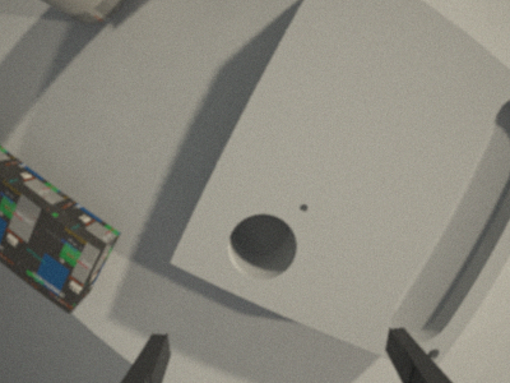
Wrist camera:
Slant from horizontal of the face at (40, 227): 0 degrees
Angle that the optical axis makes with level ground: 81 degrees
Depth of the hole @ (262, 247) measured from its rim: 4.5 cm
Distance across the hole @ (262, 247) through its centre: 3.9 cm
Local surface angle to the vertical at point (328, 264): 90 degrees
